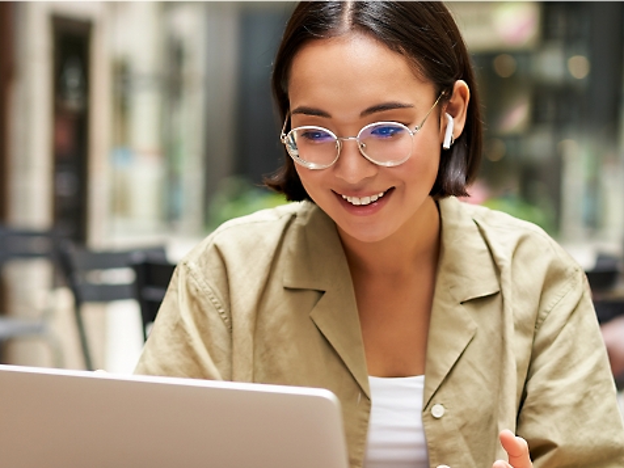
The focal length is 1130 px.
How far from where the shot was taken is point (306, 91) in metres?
1.35

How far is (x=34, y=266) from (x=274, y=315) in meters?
4.99

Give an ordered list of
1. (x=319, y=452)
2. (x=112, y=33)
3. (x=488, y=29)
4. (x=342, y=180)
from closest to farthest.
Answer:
(x=319, y=452) < (x=342, y=180) < (x=112, y=33) < (x=488, y=29)

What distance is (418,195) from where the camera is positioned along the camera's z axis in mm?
1408

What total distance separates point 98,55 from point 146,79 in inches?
91.3

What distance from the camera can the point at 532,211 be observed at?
851cm

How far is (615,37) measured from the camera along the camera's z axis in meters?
8.97

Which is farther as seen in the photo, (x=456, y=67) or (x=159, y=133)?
(x=159, y=133)

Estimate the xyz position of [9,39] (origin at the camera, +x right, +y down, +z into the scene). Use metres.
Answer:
(-1.66, -1.07, 6.11)

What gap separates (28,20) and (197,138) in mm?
4511

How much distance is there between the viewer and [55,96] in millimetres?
6518

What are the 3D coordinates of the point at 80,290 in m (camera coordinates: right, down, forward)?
(-0.74, 0.18, 3.55)

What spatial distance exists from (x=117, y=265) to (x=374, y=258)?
2429mm

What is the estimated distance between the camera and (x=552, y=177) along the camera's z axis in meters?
9.54

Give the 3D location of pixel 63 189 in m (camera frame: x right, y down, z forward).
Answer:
(-1.51, -0.27, 6.79)

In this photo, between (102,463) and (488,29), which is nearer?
(102,463)

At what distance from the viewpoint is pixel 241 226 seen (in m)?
1.59

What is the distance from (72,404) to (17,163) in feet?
17.7

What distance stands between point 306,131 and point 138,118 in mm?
8102

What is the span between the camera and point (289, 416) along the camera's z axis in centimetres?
93

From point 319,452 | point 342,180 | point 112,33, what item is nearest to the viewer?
point 319,452

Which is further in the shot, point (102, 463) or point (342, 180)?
point (342, 180)

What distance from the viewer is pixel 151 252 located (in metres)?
3.64
